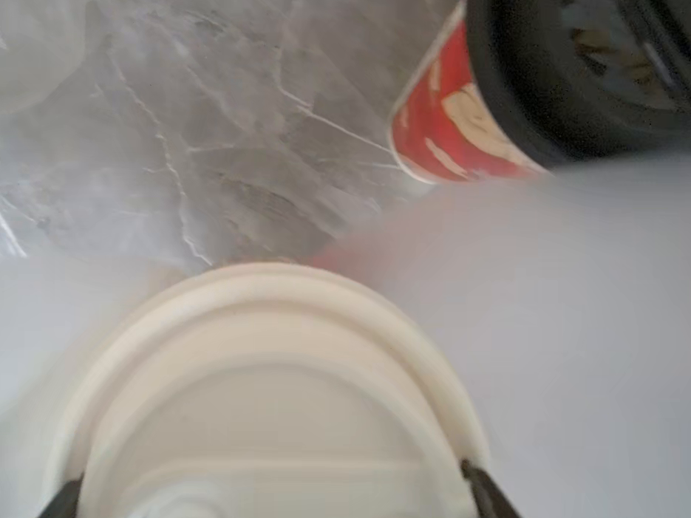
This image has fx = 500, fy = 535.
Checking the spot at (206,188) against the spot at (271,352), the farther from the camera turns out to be the spot at (206,188).
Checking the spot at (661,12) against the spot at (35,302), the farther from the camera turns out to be the spot at (35,302).
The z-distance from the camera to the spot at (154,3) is 281 mm.
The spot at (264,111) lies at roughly 296 mm from the camera.
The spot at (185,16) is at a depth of 285 mm.
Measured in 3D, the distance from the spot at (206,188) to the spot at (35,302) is 125 mm.
